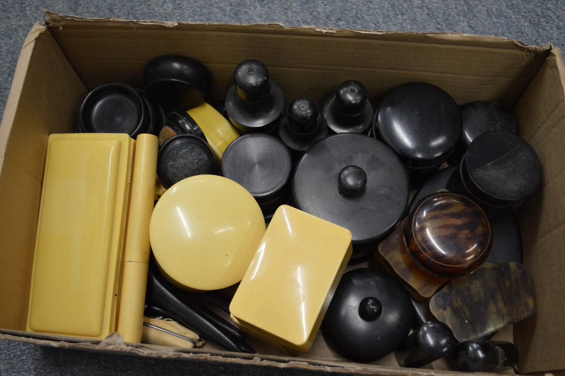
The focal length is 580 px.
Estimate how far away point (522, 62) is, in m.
0.53
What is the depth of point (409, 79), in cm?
55.9
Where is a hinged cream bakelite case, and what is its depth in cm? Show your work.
Position in the image: (85, 233)
Edges: (68, 333), (102, 133)
Span in pixels = √((102 - 68)² + (333 - 133)²) = 203 px
Real span ≈ 17.2 cm
Depth = focal length × real span / span in pixels = 580 × 17.2 / 203 = 49.1 cm
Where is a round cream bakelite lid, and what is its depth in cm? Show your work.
Position in the image: (205, 232)
Edges: (176, 284), (234, 181)
Span in pixels = √((234 - 176)² + (284 - 181)²) = 118 px
Real span ≈ 9.6 cm
Depth = focal length × real span / span in pixels = 580 × 9.6 / 118 = 47.2 cm
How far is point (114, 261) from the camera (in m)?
0.48
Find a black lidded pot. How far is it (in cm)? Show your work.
Position in the image: (352, 188)
Edges: (311, 147), (394, 226)
Span in pixels = √((394 - 311)² + (226 - 147)²) = 115 px
Real span ≈ 9.9 cm
Depth = focal length × real span / span in pixels = 580 × 9.9 / 115 = 49.9 cm
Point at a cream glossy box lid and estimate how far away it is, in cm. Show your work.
Position in the image: (291, 279)
Edges: (264, 339), (319, 218)
Span in pixels = √((319 - 264)² + (339 - 218)²) = 133 px
Real span ≈ 10.3 cm
Depth = focal length × real span / span in pixels = 580 × 10.3 / 133 = 44.9 cm
